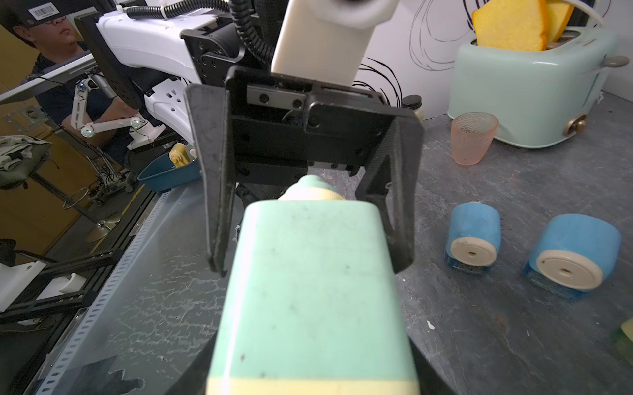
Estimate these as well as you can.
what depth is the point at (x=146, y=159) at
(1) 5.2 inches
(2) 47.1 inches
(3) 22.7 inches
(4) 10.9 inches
2
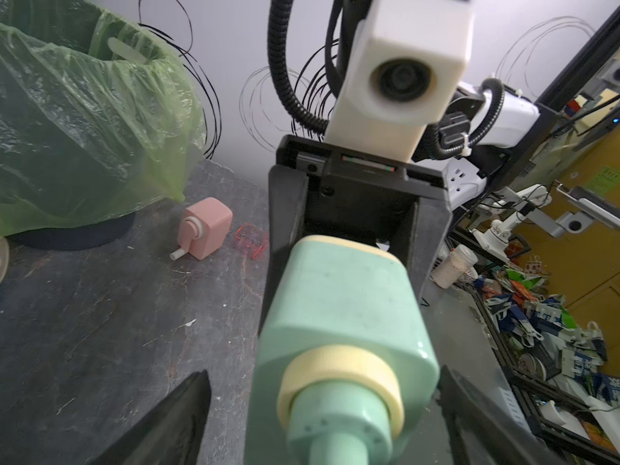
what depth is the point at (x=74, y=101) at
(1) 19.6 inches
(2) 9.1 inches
2
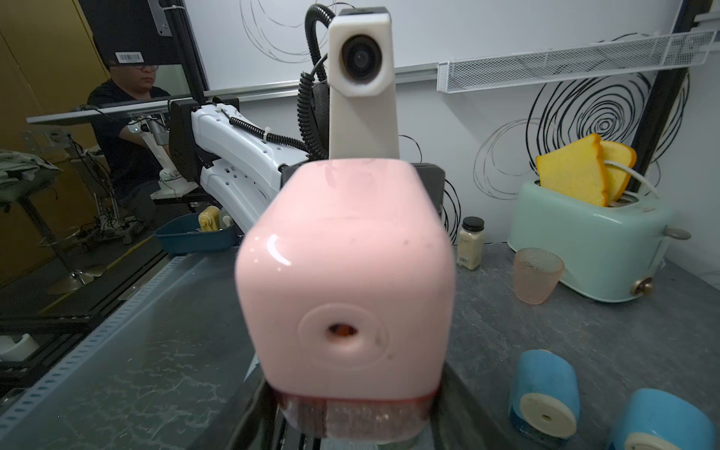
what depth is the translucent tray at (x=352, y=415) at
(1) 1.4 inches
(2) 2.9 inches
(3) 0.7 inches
2
